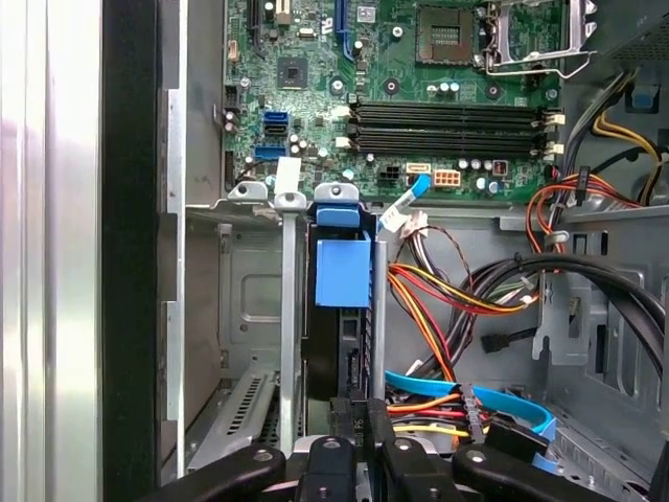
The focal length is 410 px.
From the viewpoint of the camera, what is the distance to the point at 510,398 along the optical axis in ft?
0.59

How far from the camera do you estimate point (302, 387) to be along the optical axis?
6.61 inches

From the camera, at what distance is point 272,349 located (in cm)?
31.5

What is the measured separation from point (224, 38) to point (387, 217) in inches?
6.98

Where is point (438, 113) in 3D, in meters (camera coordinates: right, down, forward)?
(0.074, -0.103, 0.295)

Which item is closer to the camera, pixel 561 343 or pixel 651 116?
pixel 561 343

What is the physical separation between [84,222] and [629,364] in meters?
0.34

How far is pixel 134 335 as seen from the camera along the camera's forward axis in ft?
0.47

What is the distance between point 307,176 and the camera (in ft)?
0.98

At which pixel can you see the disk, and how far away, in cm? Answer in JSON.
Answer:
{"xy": [342, 274], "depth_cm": 16.2}

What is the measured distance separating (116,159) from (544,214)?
0.932 feet

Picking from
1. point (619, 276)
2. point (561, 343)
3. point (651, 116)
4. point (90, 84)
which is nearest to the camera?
point (90, 84)

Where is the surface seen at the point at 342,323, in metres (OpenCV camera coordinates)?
(0.003, 0.027, 0.167)

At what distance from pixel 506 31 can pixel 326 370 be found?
0.894 feet

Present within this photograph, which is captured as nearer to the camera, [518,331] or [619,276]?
[619,276]

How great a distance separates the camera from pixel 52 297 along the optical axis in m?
0.15

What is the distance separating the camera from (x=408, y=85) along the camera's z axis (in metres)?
0.30

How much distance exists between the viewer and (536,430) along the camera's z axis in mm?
136
